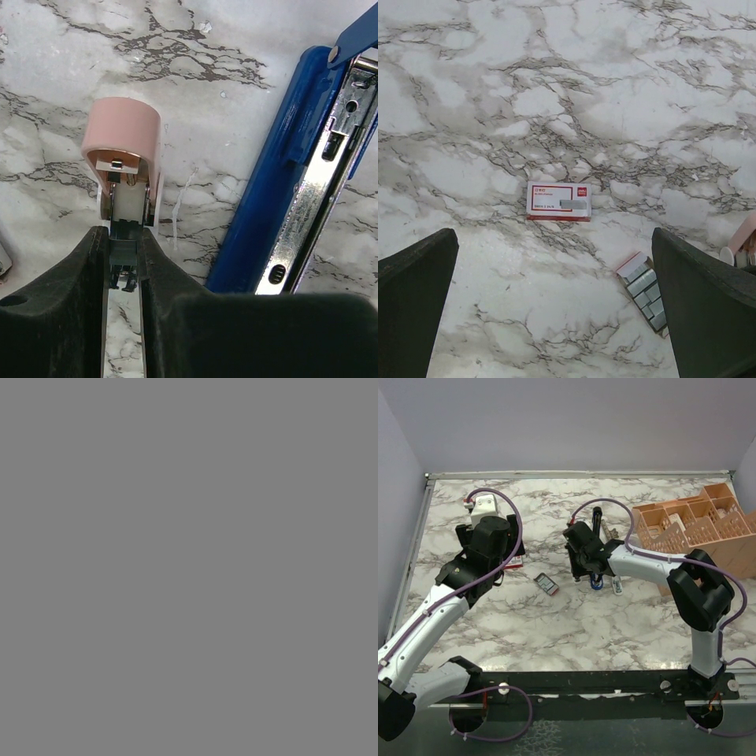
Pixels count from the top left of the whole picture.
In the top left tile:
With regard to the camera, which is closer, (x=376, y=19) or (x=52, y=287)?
(x=52, y=287)

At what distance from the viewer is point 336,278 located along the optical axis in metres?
0.180

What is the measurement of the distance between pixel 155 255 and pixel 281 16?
11.4 centimetres

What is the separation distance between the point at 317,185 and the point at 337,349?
0.377 ft

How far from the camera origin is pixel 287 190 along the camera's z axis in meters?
0.152

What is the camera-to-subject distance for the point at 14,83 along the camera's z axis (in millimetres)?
152

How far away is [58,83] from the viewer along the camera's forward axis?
153 mm

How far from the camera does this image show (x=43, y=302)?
65mm

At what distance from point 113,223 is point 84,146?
0.064 metres

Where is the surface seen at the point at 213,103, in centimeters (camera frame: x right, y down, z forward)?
(1.1, -3.9, 15.8)

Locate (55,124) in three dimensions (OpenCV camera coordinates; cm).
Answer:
(-6.4, -3.1, 15.7)

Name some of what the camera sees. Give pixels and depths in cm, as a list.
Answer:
- small pink-and-white block (122,146): 8.9 cm
- blue stapler (303,158): 13.8 cm

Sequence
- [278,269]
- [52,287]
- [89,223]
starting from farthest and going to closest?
[89,223]
[278,269]
[52,287]

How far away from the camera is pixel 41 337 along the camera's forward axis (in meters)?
0.046

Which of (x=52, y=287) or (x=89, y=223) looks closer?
(x=52, y=287)

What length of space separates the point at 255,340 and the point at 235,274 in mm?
137

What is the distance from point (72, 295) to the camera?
72mm

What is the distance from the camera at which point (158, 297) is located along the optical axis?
74mm
